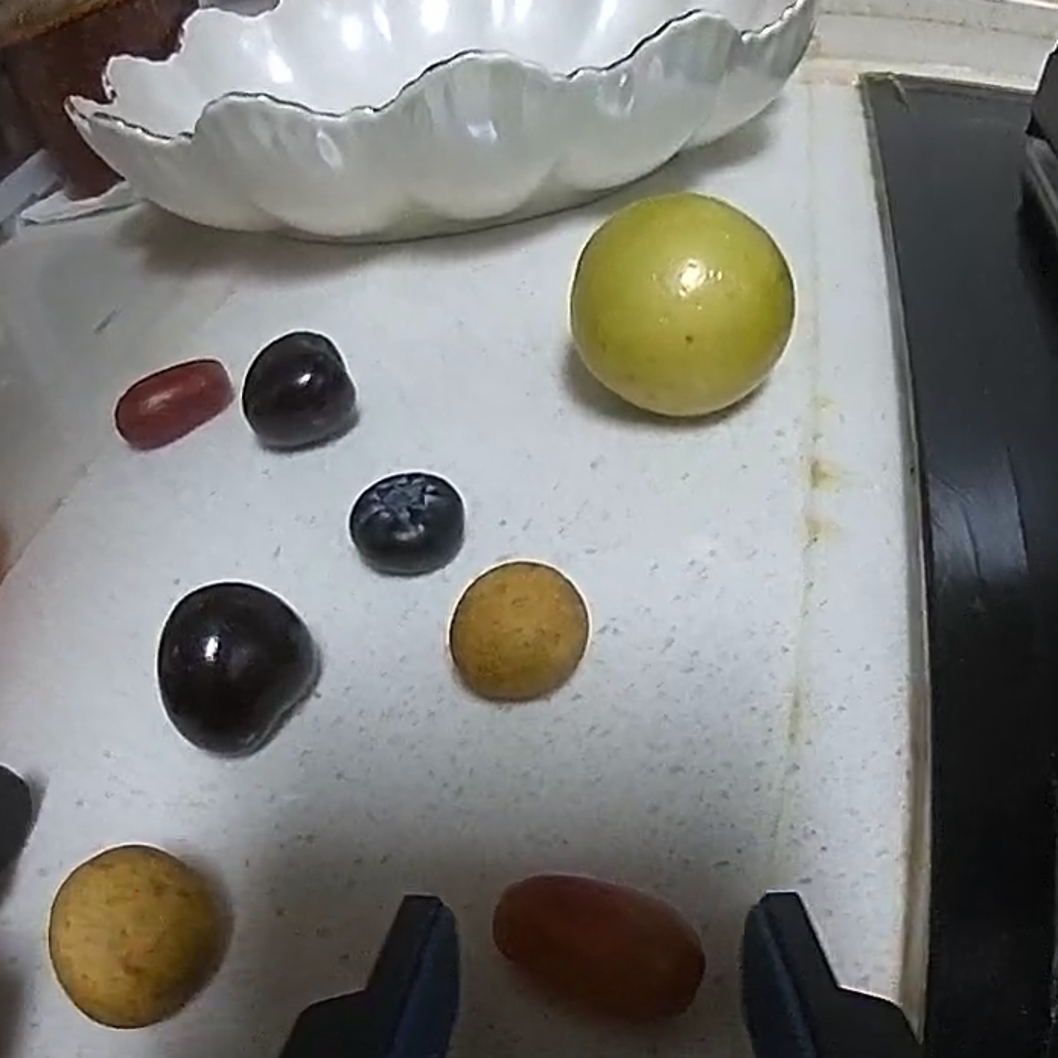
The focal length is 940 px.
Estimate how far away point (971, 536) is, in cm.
16.8
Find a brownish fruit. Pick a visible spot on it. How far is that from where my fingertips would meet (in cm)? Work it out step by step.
Where the fingertips would meet: pixel (606, 923), depth ≈ 12.9 cm
Brownish fruit: pixel (606, 949), depth ≈ 11.7 cm
Forward = object depth - fingertip depth = 11.7 - 12.9 = -1.2 cm
Right of the fingertips ≈ 0.0 cm
Down from the fingertips ≈ 0.0 cm
Distance = sqrt(forward^2 + right^2 + down^2) = sqrt((-1.2)^2 + 0.0^2 + 0.0^2) = 1.2 cm
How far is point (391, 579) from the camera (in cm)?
18.2
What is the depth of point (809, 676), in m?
0.16
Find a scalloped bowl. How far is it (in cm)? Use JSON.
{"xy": [454, 90], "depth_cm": 19.8}
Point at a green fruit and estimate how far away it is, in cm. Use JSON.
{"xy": [682, 303], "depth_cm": 17.4}
